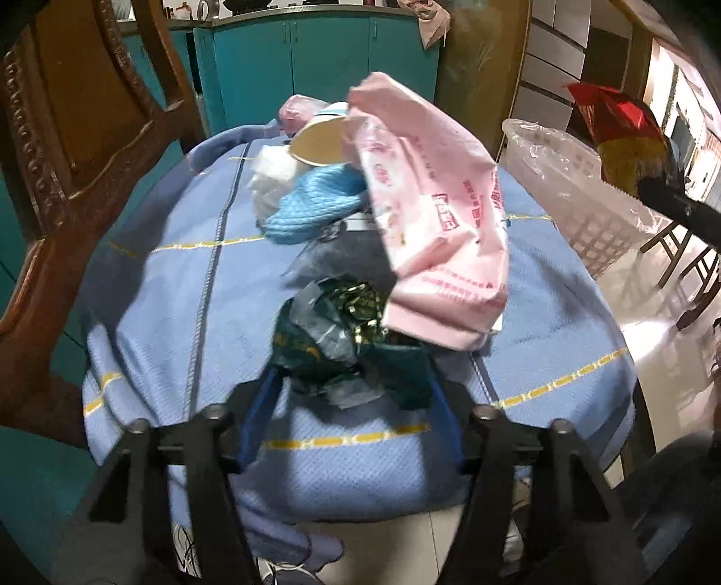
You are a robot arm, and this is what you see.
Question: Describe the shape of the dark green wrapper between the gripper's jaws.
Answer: It is crumpled into an irregular, bunched-up shape.

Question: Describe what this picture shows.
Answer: A black two-jawed gripper reaches toward a pile of crumpled wrappers, a pink bag, a paper cup and a light blue knitted item on a cloth-covered chair, with teal cabinets and a white basket in the background.

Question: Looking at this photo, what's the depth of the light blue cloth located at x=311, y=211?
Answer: 14.7 cm

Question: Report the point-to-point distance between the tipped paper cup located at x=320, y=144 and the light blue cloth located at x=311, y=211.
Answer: 5.5 cm

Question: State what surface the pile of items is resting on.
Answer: The items rest on a blue cloth with yellow stripes spread over the seat of a wooden chair.

